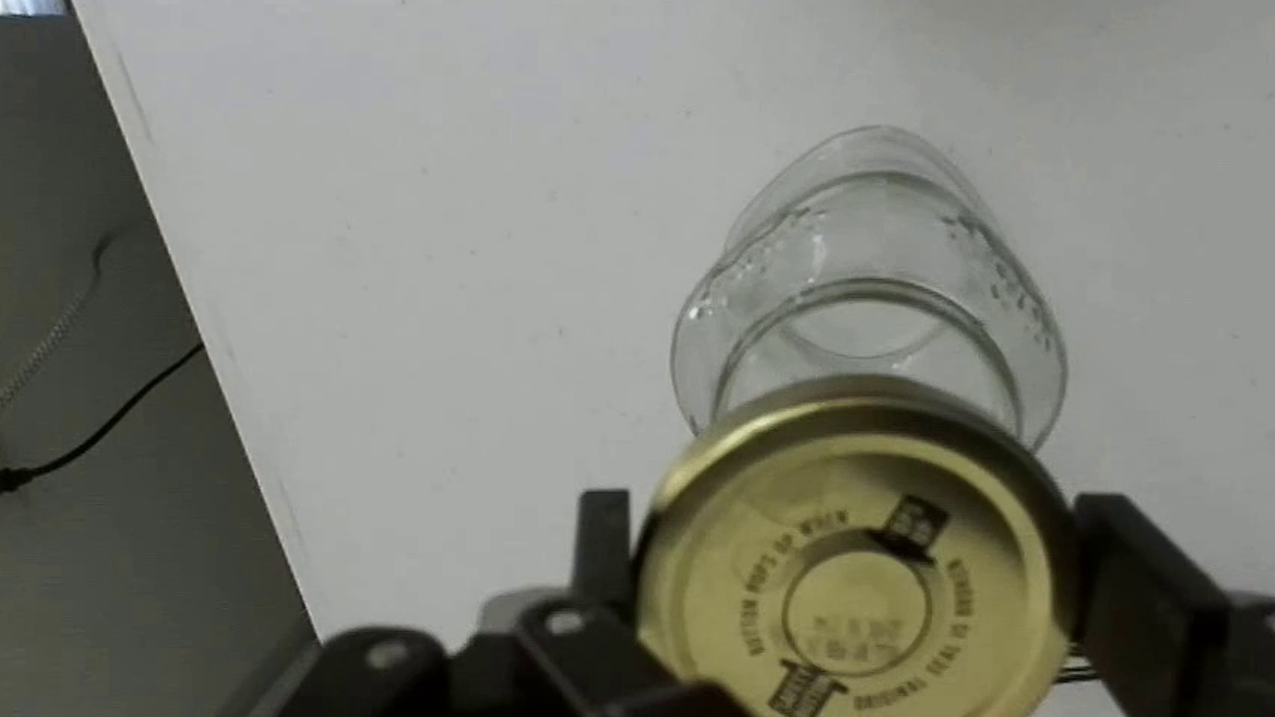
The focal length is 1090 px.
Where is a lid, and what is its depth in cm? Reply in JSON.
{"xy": [859, 528], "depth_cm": 15.8}
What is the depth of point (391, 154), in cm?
39.1
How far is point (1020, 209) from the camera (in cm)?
35.6
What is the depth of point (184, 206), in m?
0.414
